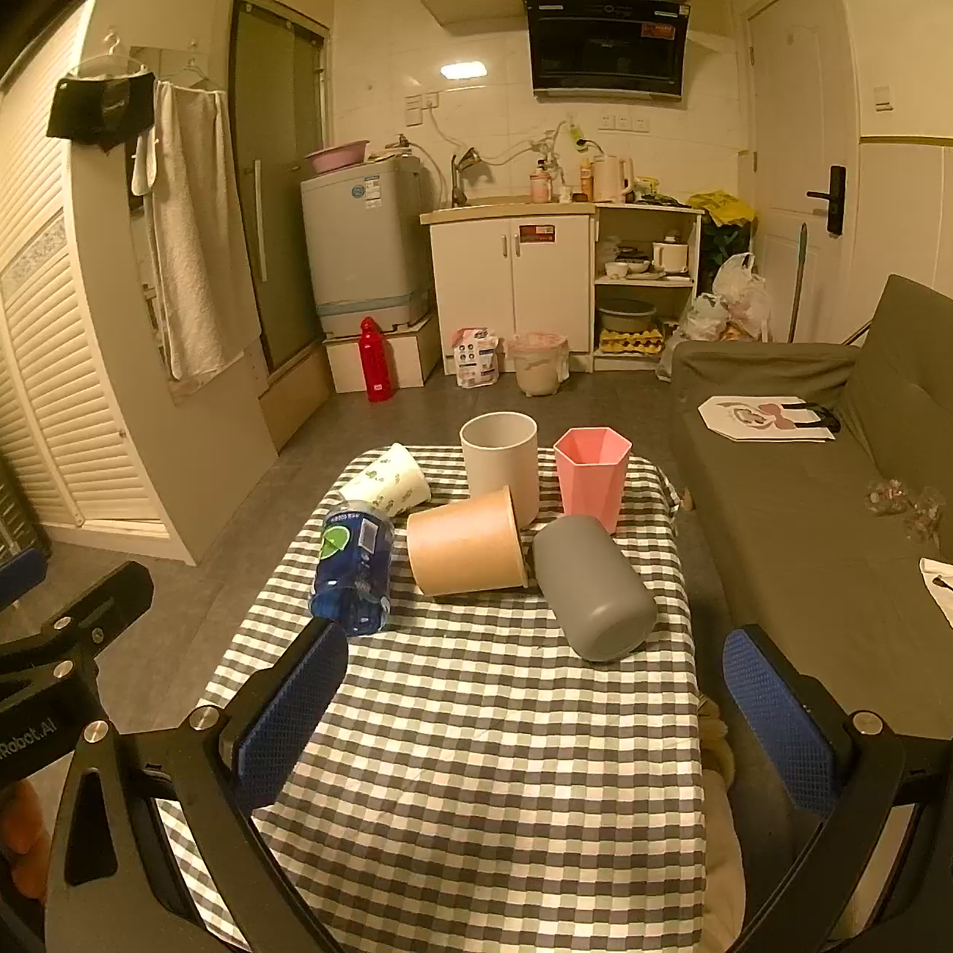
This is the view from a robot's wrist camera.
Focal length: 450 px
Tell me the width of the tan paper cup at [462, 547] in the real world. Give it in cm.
About 8.9cm.

